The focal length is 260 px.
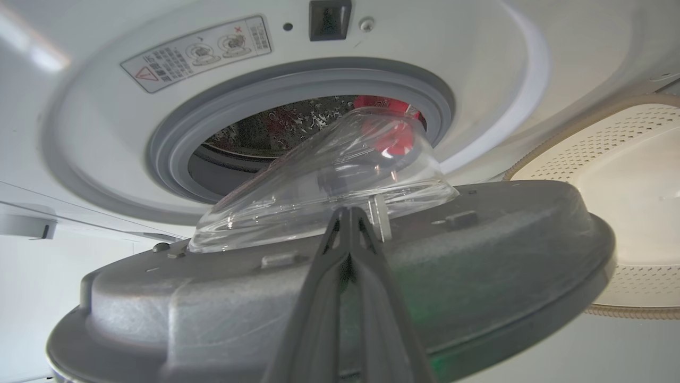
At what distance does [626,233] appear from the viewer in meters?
0.319

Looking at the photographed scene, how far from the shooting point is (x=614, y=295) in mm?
339

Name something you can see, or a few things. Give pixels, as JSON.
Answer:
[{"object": "gasket", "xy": [175, 154]}, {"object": "glass bowl", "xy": [319, 191]}]
